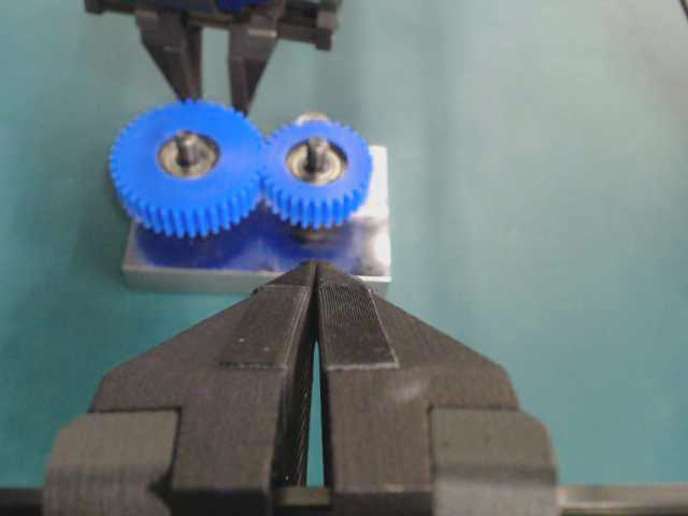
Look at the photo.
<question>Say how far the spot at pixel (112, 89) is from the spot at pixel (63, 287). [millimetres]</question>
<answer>147 millimetres</answer>
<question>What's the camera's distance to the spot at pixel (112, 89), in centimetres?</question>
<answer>43.6 centimetres</answer>
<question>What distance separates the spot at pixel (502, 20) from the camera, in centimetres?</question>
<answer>49.7 centimetres</answer>
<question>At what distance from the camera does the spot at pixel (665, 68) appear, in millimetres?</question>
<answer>478 millimetres</answer>
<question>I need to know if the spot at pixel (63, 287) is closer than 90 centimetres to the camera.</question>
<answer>yes</answer>
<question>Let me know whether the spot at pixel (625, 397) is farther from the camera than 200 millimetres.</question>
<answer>yes</answer>
